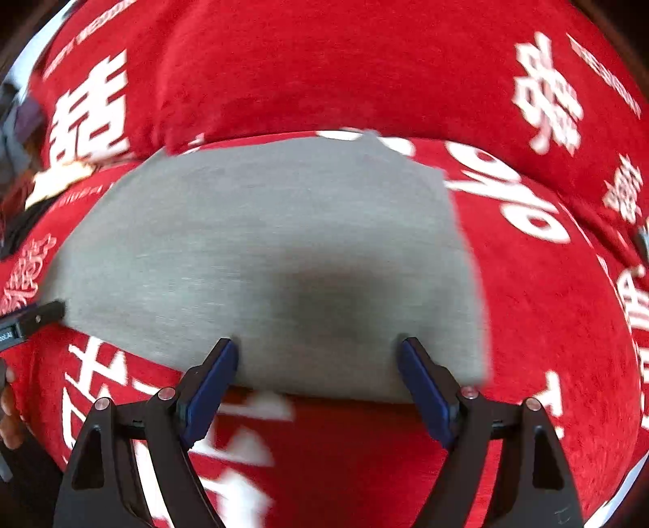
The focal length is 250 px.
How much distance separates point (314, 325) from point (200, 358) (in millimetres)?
64

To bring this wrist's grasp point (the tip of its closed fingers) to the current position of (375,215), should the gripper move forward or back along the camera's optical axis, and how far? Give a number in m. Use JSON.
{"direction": "forward", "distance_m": 0.036}

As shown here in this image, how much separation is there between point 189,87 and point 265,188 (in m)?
0.266

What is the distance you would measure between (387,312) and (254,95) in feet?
1.074

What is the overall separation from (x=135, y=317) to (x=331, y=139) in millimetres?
264

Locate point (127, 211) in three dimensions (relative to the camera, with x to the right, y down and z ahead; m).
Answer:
(-0.200, -0.068, 0.199)

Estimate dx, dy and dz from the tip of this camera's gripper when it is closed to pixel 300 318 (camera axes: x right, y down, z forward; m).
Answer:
(-0.010, -0.015, -0.002)

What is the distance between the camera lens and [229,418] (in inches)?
4.19

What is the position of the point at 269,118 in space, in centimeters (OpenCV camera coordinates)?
(-6.9, -22.4, 29.8)

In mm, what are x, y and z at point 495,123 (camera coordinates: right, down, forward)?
(248, -214, 232)

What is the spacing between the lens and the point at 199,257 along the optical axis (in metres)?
0.153

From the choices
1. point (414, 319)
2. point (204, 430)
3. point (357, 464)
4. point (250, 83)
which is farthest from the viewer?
point (250, 83)

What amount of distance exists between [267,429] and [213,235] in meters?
0.129

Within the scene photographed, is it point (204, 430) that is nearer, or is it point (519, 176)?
point (204, 430)

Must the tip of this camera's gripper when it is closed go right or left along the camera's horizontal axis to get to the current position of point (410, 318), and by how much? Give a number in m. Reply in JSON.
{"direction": "right", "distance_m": 0.046}

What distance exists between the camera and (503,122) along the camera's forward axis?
8.86 inches

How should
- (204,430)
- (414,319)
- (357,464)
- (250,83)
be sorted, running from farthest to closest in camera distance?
(250,83)
(414,319)
(357,464)
(204,430)

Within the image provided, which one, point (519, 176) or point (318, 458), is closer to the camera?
point (318, 458)

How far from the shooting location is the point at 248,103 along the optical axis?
278 mm

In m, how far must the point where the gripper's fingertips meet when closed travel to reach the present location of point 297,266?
0.047

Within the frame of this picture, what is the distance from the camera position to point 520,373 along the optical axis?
10.6 centimetres

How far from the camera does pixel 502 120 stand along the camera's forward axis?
0.732ft

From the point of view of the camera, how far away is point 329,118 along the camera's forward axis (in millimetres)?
291

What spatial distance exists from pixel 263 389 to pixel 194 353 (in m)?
0.043

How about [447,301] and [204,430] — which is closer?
[204,430]

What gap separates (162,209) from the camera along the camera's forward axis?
0.629 feet

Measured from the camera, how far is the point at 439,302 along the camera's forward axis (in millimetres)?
122
